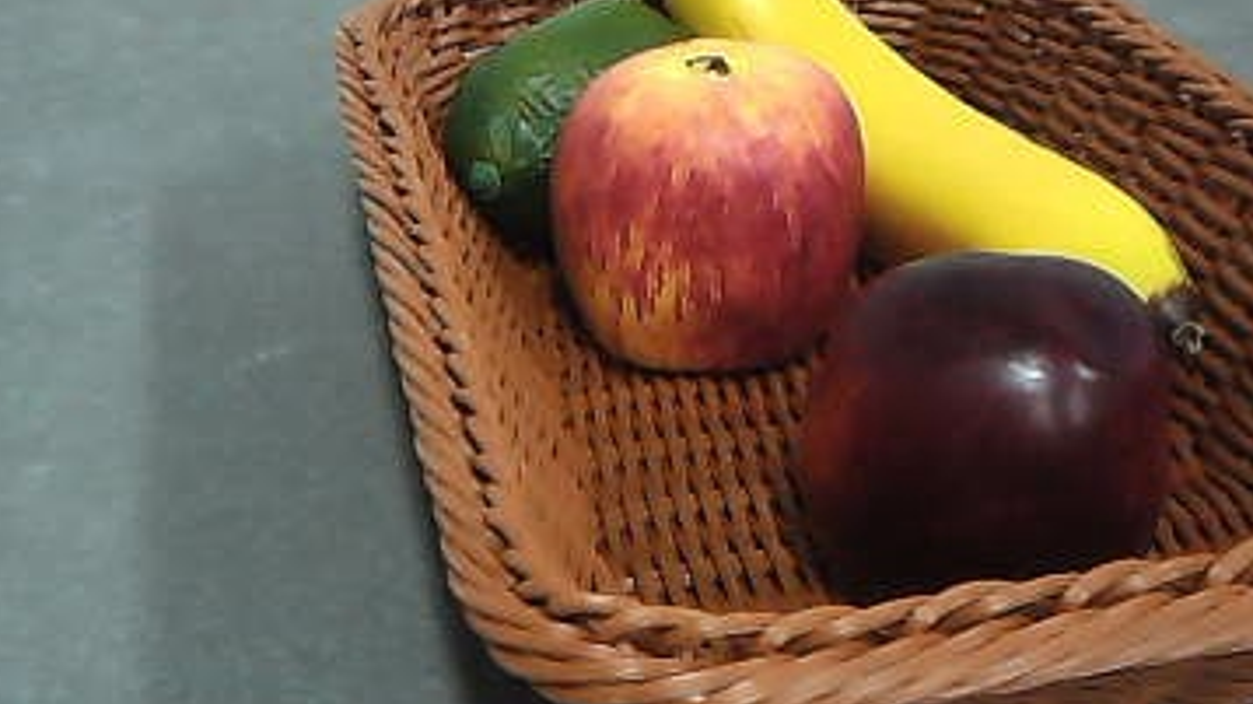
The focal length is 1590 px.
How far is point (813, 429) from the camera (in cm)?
28.4
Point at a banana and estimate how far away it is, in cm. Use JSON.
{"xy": [880, 106], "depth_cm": 37.5}
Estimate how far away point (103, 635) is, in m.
0.32
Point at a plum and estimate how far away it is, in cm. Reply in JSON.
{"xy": [992, 418], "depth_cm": 26.0}
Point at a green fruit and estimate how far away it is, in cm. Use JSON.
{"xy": [544, 106], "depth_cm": 38.6}
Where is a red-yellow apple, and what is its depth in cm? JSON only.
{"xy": [708, 201], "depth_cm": 32.6}
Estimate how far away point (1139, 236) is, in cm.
32.7
